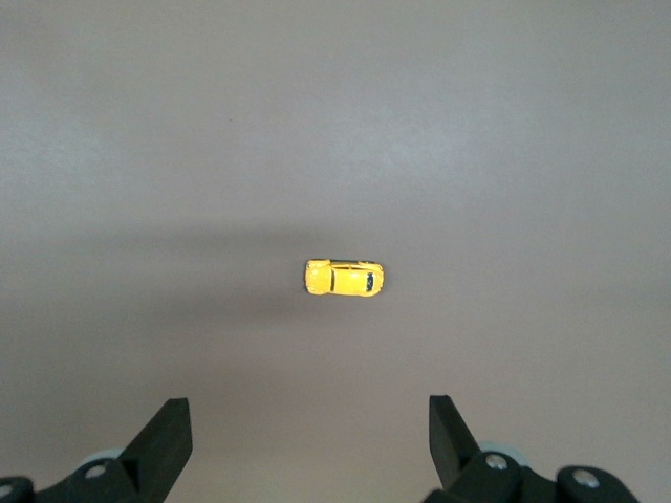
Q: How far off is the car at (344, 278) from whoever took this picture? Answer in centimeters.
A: 54.4
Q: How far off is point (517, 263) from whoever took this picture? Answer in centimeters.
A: 57.2
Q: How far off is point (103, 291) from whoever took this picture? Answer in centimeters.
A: 57.6
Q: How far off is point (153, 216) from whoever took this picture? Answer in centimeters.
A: 55.8
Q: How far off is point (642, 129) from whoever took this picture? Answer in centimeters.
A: 54.2
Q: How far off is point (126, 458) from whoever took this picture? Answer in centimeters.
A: 11.1
